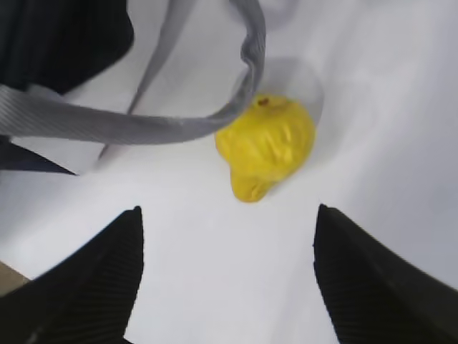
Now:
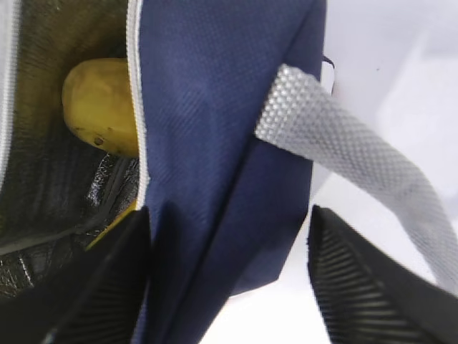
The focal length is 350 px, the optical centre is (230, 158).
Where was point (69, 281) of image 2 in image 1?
on the gripper
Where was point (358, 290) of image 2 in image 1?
on the gripper
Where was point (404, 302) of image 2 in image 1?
on the gripper
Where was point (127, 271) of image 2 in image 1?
on the gripper
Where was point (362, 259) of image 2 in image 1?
on the gripper
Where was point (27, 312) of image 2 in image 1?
on the gripper
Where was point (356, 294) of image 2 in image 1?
on the gripper
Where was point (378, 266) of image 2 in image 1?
on the gripper
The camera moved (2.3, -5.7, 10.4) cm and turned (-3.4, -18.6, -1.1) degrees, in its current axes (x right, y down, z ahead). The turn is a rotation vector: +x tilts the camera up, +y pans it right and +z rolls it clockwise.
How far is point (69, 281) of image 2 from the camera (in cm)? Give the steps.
Match in image 1: it moves with the camera, so can't triangulate
Depth ≈ 7.6 cm
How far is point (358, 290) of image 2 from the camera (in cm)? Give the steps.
Match in image 1: it moves with the camera, so can't triangulate
Depth ≈ 8.0 cm
